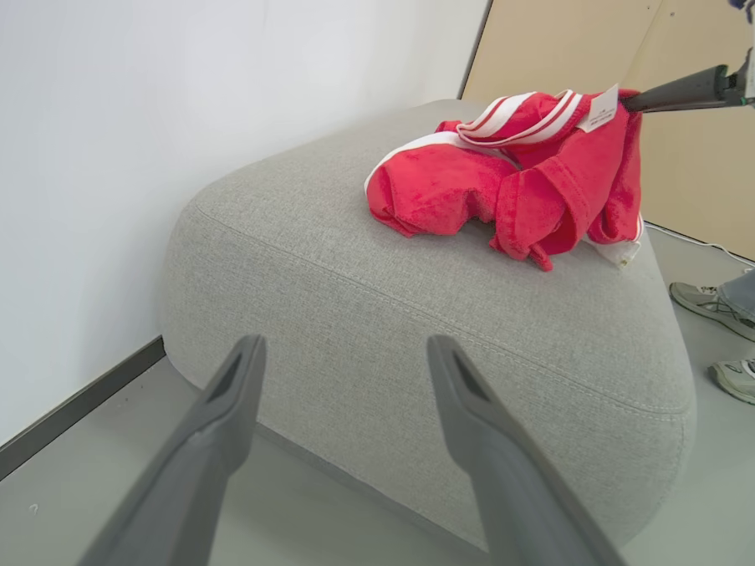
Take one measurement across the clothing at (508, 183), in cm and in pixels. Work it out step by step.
True span ≈ 23.4 cm
Edge pixels: (364, 192), (640, 175)
Span in pixels = sqrt((640 - 364)^2 + (192 - 175)^2) = 277 px
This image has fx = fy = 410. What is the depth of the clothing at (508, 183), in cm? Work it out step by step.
Distance = focal length * true span / span in pixels = 410 * 23.4 / 277 = 34.6 cm
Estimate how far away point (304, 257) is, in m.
0.358
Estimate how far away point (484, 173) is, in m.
0.341
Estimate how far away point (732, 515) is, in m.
0.606
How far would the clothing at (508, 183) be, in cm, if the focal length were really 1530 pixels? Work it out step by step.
Distance = focal length * true span / span in pixels = 1530 * 23.4 / 277 = 129.2 cm
